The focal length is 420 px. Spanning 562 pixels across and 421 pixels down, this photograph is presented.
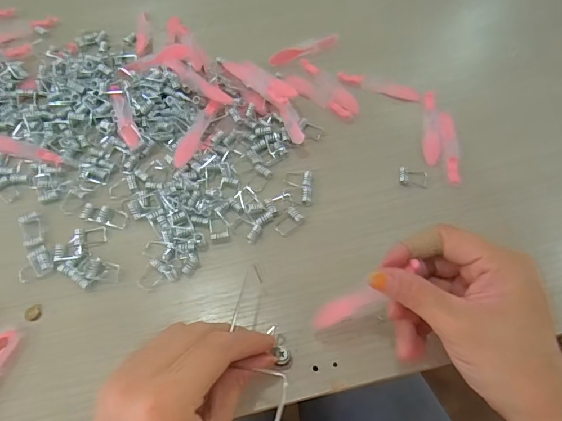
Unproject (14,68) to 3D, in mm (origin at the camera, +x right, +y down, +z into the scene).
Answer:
(-249, -133, 389)

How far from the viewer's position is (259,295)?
0.983 ft

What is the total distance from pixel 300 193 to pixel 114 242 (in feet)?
0.485

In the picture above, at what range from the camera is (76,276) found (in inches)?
11.61

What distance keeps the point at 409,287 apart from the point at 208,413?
12.8 cm

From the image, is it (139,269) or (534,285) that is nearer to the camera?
(534,285)

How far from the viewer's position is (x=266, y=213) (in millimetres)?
324

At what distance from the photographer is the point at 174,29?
16.34 inches

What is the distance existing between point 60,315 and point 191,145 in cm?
15.9

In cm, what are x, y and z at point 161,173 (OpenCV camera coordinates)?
(-9.9, -3.1, 34.6)

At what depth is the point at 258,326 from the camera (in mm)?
288

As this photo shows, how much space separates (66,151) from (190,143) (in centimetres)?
10.6

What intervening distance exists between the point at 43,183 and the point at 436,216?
0.312 meters

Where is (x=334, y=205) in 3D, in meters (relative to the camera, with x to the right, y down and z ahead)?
(0.043, -0.004, 0.333)

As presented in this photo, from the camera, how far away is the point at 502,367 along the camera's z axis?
0.212 meters

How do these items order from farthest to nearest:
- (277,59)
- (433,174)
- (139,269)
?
(277,59) > (433,174) > (139,269)

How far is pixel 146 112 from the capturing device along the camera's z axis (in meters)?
0.366

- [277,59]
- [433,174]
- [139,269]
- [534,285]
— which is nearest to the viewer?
[534,285]

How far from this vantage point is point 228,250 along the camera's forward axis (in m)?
0.314

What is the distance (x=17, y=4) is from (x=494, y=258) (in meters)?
1.232

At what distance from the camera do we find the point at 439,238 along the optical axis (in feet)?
0.784

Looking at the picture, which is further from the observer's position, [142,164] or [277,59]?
[277,59]

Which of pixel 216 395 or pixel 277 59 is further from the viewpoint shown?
pixel 277 59
